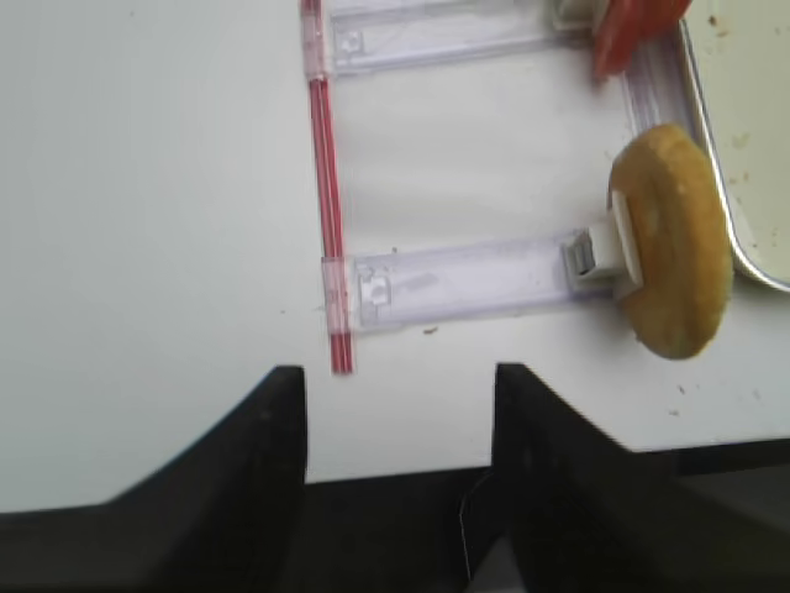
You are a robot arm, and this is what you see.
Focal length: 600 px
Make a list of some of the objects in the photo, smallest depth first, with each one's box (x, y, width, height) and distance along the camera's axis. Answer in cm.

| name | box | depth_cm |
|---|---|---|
| brown oval sponge | [610, 125, 123, 235] | 21.6 |
| white plastic clip | [565, 191, 78, 108] | 25.5 |
| red object | [594, 0, 97, 80] | 27.2 |
| metal tray | [676, 2, 114, 290] | 29.5 |
| clear plastic strip | [323, 232, 289, 103] | 30.2 |
| red object | [302, 0, 51, 374] | 32.5 |
| clear plastic strip | [327, 0, 263, 77] | 33.1 |

